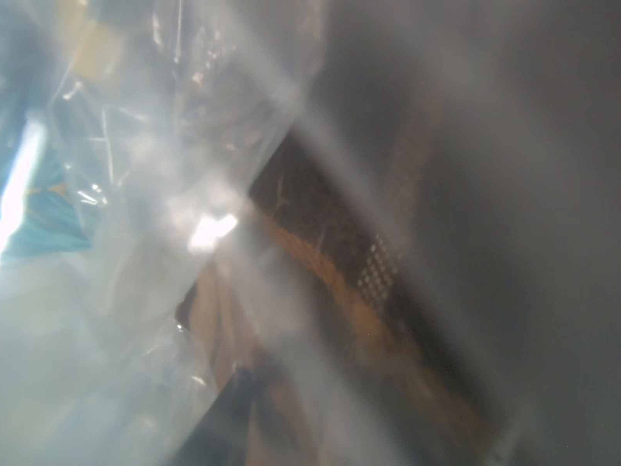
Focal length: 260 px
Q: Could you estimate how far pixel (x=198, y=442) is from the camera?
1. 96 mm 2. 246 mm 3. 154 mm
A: 1. 96 mm
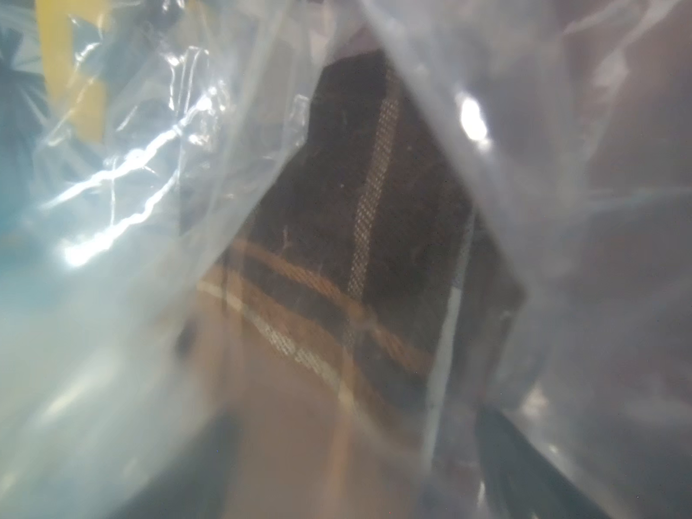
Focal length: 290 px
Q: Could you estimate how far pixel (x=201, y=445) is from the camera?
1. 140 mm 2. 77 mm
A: 2. 77 mm
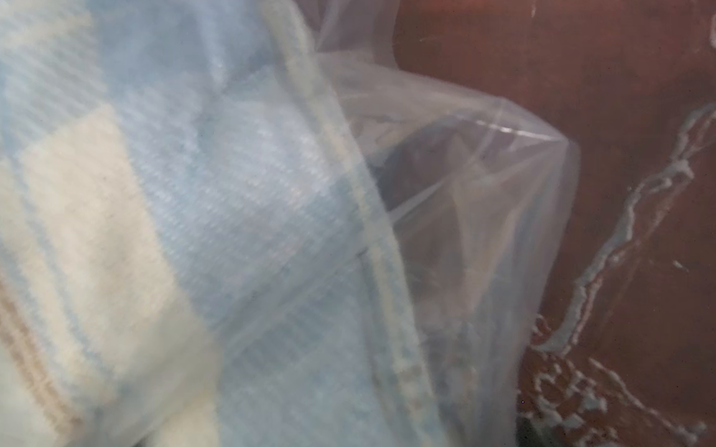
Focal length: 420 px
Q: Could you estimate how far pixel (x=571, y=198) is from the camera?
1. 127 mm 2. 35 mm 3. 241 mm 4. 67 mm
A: 1. 127 mm
